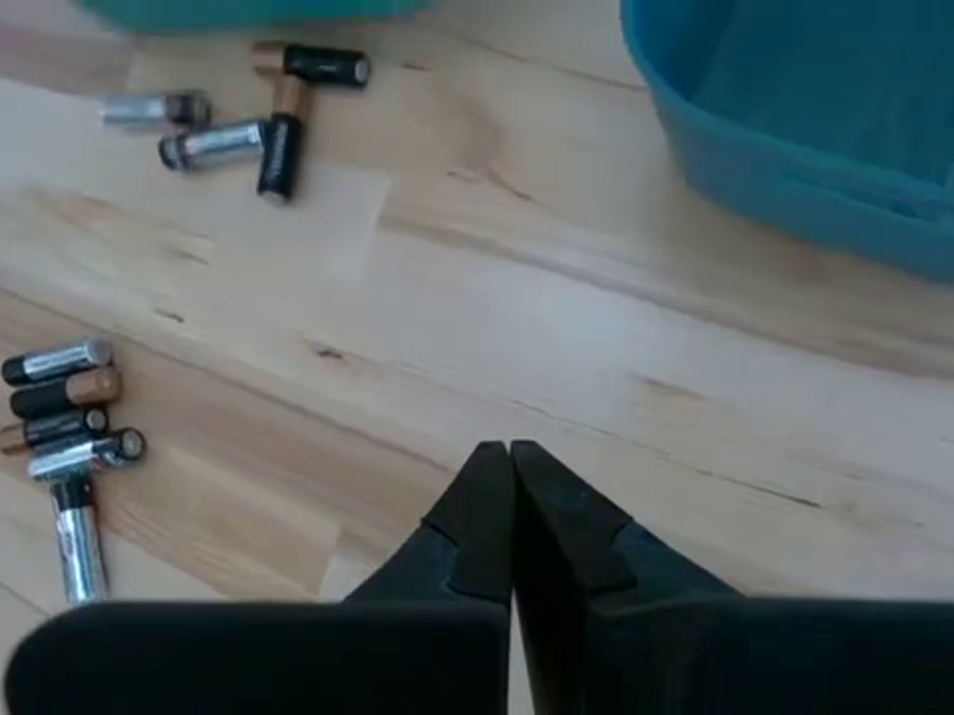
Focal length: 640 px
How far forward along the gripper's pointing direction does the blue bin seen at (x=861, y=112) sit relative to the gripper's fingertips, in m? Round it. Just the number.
0.12

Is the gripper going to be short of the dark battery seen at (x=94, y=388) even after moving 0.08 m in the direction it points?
yes

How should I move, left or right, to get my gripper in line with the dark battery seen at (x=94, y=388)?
left

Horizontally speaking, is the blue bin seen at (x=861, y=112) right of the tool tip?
yes

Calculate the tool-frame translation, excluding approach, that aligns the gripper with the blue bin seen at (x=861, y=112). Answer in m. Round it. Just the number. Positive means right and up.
[0.12, 0.06]

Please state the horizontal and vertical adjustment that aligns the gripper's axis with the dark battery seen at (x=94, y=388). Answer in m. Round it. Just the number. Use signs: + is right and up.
[-0.15, -0.05]

